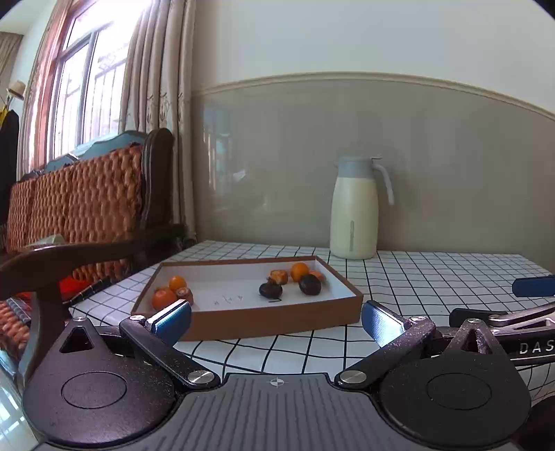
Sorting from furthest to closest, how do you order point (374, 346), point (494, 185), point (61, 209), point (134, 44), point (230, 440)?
1. point (61, 209)
2. point (134, 44)
3. point (494, 185)
4. point (374, 346)
5. point (230, 440)

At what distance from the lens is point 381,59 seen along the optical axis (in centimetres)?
65.7

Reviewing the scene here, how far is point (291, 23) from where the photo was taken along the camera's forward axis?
69.7 cm

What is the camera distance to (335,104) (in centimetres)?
72.6

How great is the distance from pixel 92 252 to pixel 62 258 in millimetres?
88

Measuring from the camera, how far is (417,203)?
0.72 m

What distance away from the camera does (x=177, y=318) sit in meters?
0.12

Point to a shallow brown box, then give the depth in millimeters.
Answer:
[264, 317], 336 millimeters

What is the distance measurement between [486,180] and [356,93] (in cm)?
52.3

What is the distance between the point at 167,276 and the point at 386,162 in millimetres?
682

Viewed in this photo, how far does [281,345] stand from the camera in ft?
1.05

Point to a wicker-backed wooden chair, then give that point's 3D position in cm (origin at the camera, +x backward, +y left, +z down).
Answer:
[87,208], at (-79.4, 72.9, -12.0)

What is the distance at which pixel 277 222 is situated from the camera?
853 mm

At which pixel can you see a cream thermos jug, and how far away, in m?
(355,212), 0.645 m

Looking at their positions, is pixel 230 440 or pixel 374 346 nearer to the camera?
pixel 230 440

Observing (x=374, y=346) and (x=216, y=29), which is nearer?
(x=374, y=346)

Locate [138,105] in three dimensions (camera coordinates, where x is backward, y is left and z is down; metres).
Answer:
(-0.803, 0.539, -0.522)

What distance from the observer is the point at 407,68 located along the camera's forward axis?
25.25 inches

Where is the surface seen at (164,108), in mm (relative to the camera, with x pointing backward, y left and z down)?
(-805, 418, -484)

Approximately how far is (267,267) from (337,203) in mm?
272
